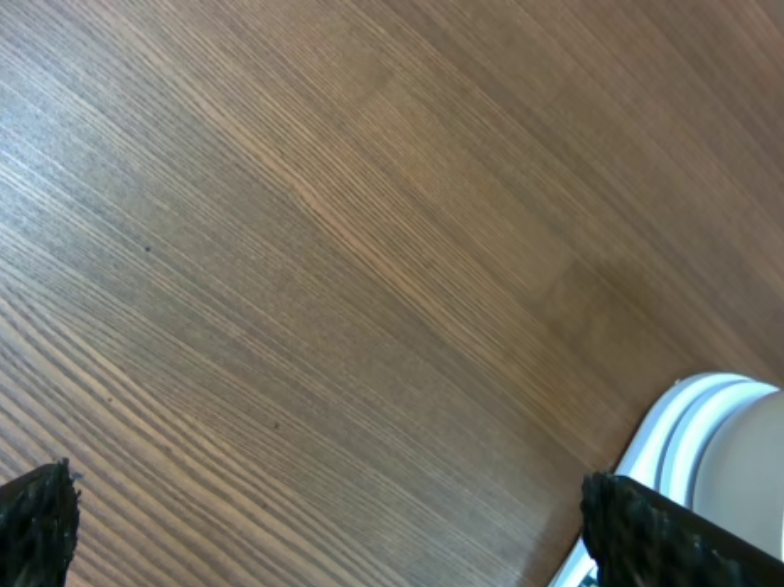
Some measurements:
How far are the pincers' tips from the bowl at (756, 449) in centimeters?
It's 29.7 centimeters.
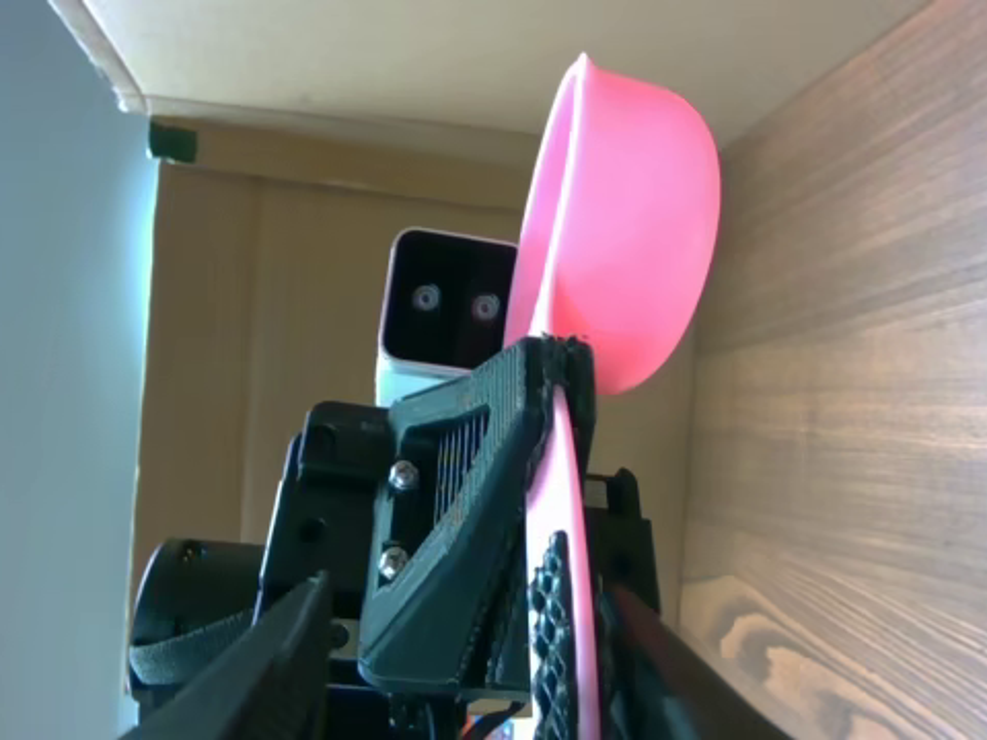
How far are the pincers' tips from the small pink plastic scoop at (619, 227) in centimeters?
It's 7.2 centimeters.
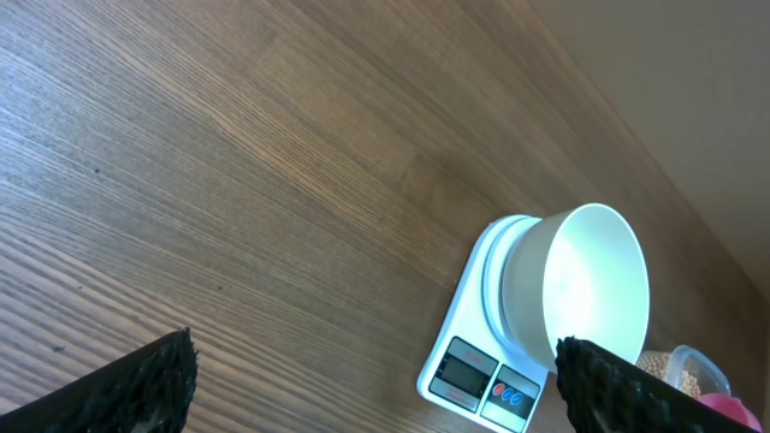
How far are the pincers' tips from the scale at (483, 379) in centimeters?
It's 32.4 centimeters.
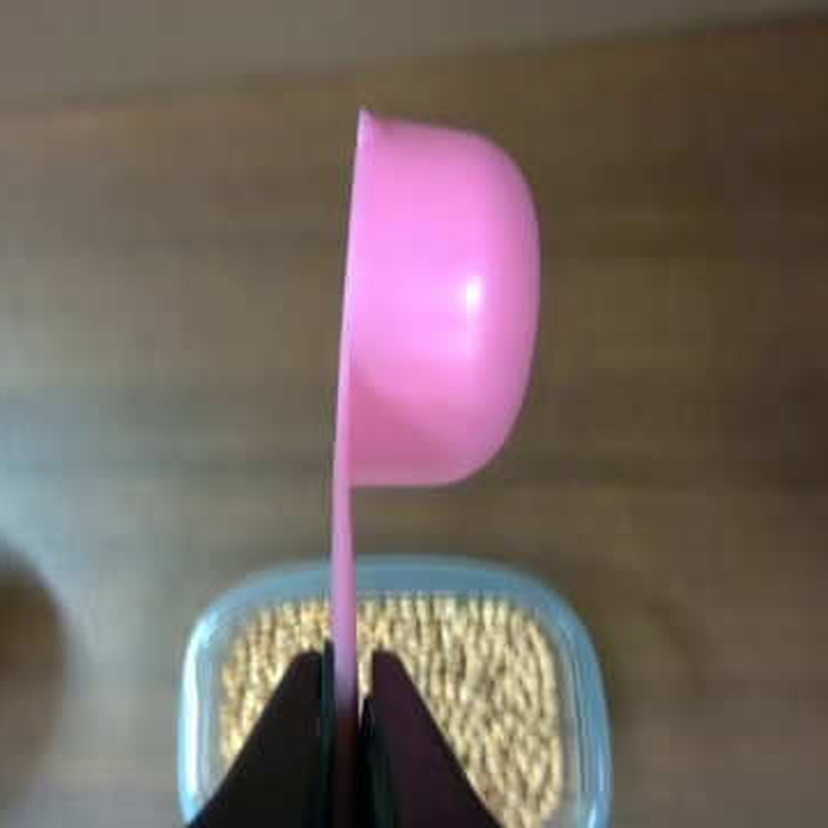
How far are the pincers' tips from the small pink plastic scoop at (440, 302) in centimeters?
It's 5.6 centimeters.
